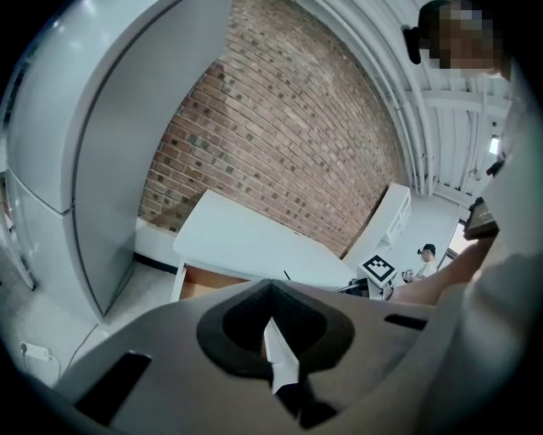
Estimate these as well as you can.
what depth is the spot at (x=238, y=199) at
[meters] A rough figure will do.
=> 0.86 metres
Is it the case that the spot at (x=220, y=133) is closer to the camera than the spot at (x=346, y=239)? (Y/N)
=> Y
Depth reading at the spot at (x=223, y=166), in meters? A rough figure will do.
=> 0.74 metres
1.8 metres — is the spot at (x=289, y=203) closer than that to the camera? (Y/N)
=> Y
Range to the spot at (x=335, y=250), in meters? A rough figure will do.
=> 1.51 metres
